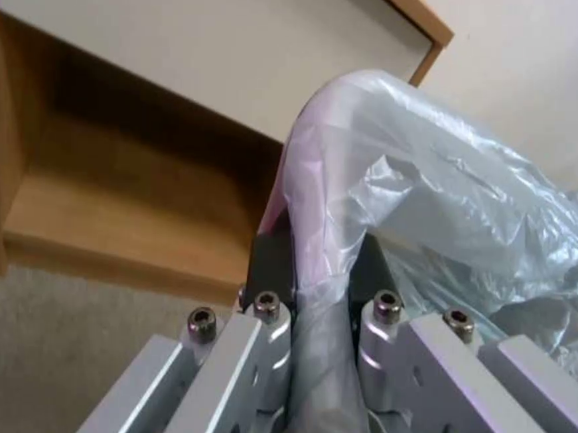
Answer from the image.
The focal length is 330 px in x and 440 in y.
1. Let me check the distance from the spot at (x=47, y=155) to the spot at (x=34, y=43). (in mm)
141 millimeters
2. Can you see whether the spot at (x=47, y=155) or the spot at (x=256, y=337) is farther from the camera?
the spot at (x=47, y=155)
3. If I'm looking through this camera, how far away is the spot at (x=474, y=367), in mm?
70 millimeters
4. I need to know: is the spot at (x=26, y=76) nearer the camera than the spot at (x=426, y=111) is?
no
